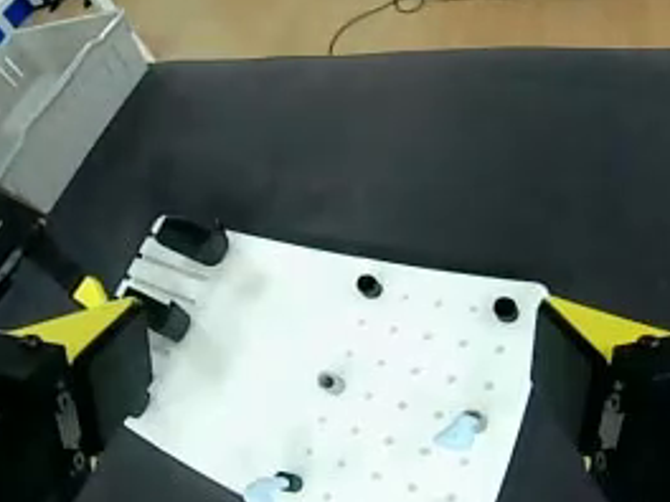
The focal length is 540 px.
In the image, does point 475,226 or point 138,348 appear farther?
point 475,226

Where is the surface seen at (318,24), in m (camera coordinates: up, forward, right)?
(0.814, 1.814, -0.064)

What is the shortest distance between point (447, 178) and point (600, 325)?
249mm

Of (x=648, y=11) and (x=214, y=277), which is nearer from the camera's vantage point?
(x=214, y=277)

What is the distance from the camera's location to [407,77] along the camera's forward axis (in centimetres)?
39.7

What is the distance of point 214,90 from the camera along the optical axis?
1.625 ft

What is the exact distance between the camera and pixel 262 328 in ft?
1.08

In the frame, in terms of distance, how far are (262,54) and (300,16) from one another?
8.69 inches

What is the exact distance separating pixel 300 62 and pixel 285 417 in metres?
0.31

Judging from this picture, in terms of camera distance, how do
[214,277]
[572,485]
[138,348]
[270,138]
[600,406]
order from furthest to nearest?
[270,138] → [214,277] → [572,485] → [138,348] → [600,406]

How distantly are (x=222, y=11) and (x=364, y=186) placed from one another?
2.13m

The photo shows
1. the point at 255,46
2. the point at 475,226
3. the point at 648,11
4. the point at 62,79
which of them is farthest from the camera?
the point at 255,46

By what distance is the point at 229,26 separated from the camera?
2.07 metres

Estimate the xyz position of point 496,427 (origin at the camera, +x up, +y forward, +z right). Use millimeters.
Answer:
(-90, 246, 76)

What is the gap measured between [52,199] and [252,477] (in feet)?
1.24

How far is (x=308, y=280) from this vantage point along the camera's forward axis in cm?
33.4

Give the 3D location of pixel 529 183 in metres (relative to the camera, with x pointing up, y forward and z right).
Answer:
(0.037, 0.307, 0.116)

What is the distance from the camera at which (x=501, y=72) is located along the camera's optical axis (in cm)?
35.9

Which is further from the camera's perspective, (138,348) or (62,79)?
(62,79)

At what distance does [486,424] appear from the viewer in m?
0.25

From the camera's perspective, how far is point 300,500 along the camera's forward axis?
0.869 feet

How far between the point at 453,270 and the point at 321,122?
6.80 inches

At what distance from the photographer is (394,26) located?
1632mm
